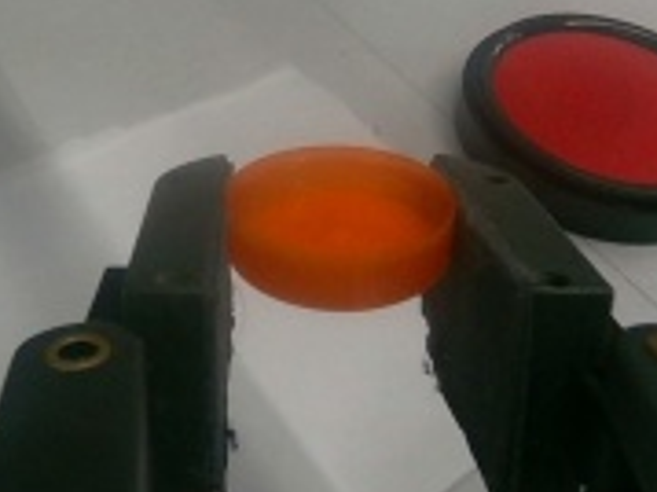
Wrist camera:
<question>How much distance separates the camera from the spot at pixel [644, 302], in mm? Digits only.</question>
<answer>173</answer>
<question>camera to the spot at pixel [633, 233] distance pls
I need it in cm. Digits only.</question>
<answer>17.9</answer>
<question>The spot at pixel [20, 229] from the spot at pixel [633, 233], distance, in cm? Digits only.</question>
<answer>13.2</answer>
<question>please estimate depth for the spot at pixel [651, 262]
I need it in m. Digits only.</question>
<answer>0.180</answer>
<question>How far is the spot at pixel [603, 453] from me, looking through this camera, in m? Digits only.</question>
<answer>0.074</answer>
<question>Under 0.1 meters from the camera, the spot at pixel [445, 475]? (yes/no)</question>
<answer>no</answer>
